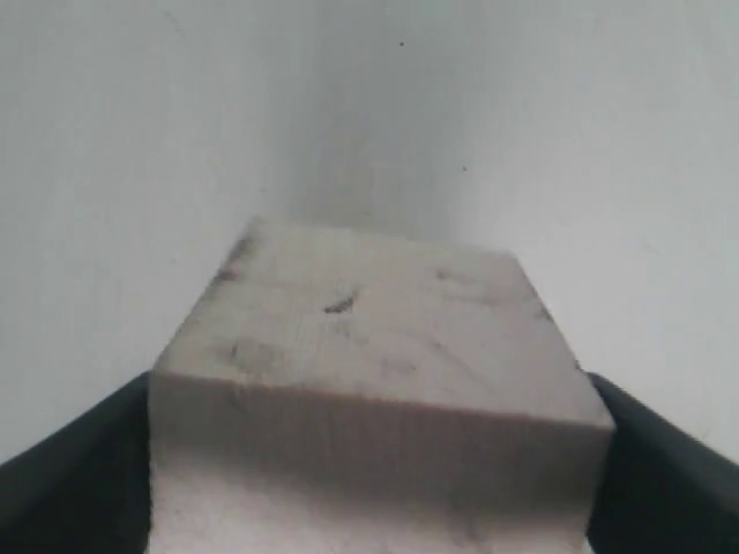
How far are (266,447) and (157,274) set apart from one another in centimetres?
15.3

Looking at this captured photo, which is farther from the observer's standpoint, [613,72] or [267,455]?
[613,72]

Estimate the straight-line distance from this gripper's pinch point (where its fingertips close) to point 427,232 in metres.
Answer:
0.122

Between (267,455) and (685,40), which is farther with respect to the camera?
(685,40)

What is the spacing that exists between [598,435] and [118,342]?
178mm

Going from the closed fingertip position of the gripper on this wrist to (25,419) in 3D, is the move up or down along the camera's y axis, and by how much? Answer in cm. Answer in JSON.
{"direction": "down", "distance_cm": 2.8}

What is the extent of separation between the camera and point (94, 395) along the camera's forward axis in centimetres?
21.0

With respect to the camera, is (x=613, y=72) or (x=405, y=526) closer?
(x=405, y=526)

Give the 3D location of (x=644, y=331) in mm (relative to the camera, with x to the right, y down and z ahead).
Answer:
(107, 30, 222)

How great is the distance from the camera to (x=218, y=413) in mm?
89

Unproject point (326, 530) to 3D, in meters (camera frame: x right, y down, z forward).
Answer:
(-0.007, 0.044, 0.092)

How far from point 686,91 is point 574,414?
223 mm

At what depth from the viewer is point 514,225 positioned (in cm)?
23.6

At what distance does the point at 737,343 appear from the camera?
8.72 inches

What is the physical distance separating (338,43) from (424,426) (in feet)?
0.711

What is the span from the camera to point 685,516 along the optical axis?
7.7cm

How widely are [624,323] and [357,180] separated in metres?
0.121

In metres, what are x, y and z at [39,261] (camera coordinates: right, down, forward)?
(-0.129, 0.003, 0.226)

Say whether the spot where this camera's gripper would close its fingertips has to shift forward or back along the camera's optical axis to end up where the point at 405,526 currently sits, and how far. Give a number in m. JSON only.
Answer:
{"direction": "back", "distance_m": 0.028}

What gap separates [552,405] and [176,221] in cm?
18.0

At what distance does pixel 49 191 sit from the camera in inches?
9.28

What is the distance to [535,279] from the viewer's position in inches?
8.98

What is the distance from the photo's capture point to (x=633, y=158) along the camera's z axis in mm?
248

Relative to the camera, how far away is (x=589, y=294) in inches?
8.92

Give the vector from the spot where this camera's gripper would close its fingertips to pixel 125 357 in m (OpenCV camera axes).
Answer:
(-0.090, 0.007, 0.094)
